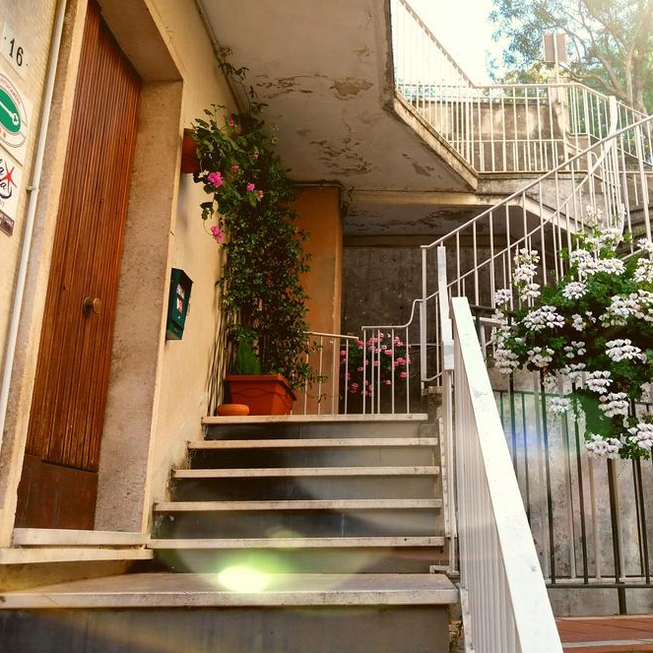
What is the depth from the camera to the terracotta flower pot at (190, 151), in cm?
395.1
